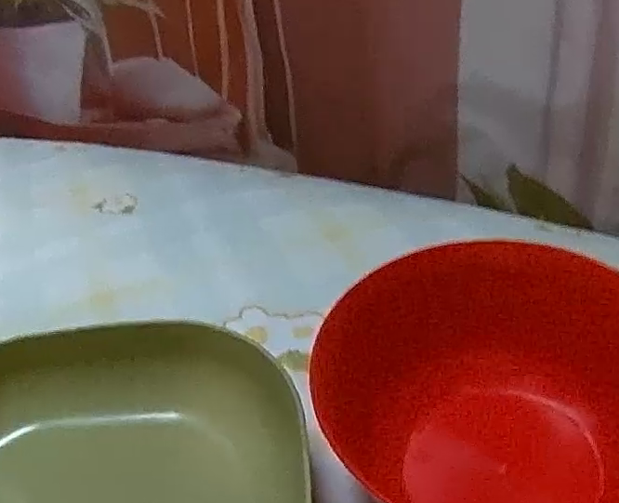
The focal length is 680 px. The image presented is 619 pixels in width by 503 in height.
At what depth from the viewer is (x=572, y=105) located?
35.6 cm

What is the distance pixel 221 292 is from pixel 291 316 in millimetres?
35

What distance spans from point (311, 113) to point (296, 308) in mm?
196

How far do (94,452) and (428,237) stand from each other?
0.18 metres

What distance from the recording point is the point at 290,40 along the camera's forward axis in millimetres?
417

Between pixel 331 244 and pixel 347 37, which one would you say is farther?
pixel 347 37

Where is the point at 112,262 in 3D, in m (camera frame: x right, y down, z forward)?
(-0.093, 0.004, 0.324)

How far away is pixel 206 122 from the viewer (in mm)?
481

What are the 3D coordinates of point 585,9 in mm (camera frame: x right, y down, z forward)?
(138, -128, 321)

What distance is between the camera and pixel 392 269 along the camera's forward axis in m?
0.22

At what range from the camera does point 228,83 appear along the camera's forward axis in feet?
1.50

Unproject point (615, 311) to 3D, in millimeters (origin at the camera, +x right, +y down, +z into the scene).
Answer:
(99, 16, 211)

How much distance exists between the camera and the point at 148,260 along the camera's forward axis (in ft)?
1.06

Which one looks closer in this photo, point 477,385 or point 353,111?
point 477,385

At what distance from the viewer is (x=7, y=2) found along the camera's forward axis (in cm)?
47.8

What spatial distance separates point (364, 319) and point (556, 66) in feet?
0.70

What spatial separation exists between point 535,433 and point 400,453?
4.7cm

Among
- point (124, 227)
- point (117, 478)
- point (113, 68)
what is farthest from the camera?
point (113, 68)

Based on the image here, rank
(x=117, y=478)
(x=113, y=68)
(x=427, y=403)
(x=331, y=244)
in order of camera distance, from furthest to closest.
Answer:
1. (x=113, y=68)
2. (x=331, y=244)
3. (x=427, y=403)
4. (x=117, y=478)

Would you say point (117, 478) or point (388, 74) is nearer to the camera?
point (117, 478)

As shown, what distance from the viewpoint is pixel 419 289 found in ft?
0.73

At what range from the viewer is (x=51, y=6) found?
1.523 feet

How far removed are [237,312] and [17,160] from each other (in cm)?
23.6
